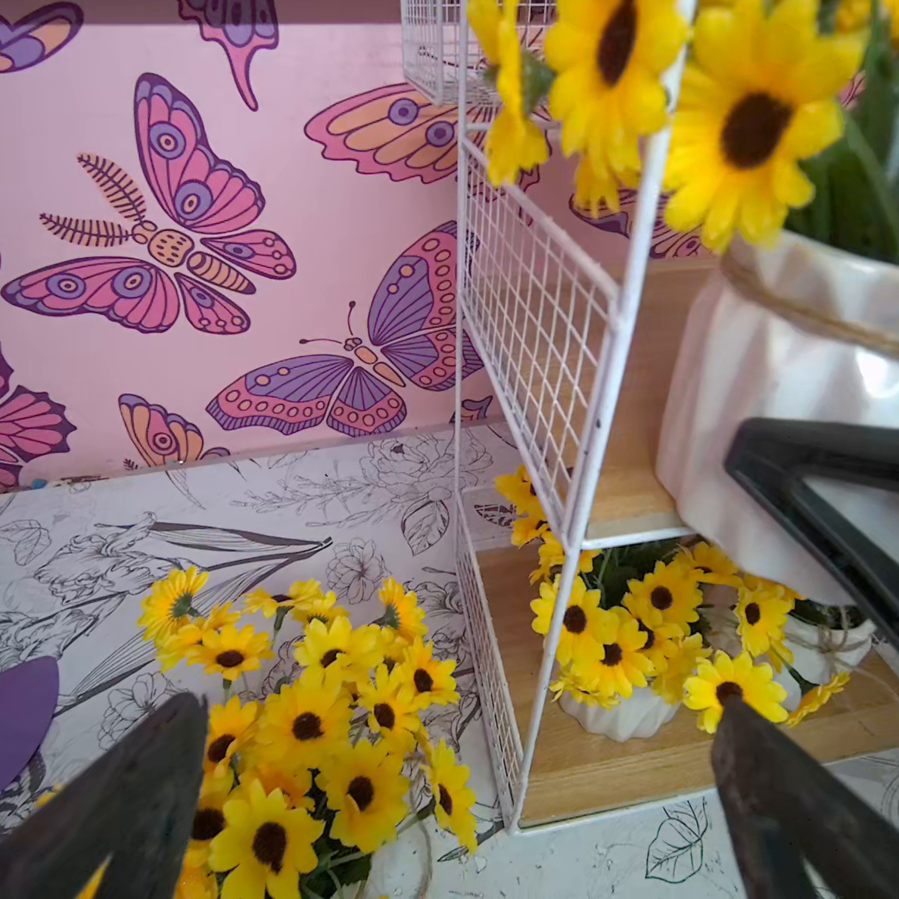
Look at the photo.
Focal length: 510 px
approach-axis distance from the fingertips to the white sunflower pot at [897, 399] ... 0.043 m.
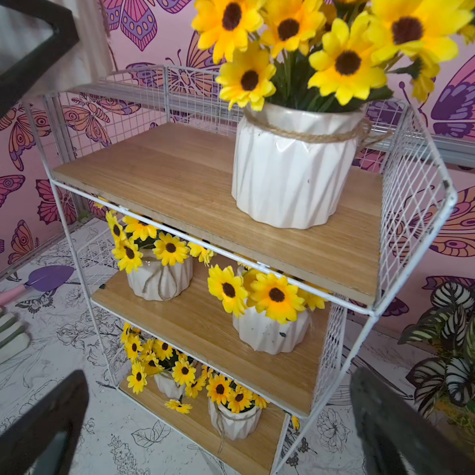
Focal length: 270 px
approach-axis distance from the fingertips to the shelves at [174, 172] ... 0.203 m.
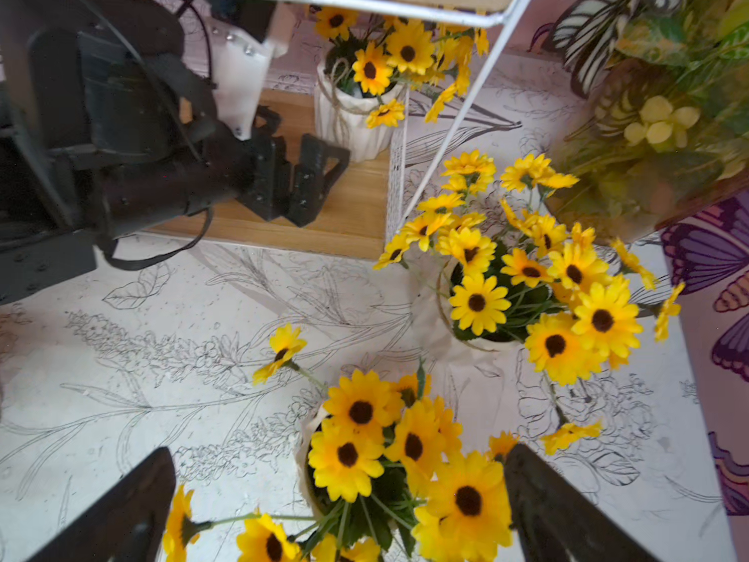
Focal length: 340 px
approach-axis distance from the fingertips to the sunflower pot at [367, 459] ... 0.057 m.
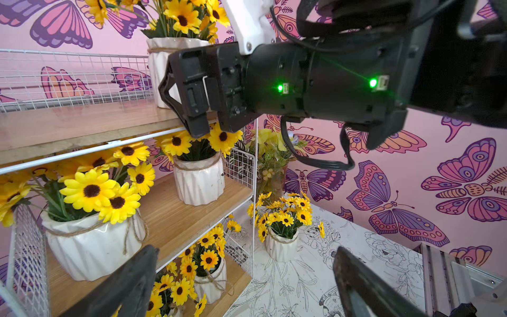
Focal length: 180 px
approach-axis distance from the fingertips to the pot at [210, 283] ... 0.157 m.
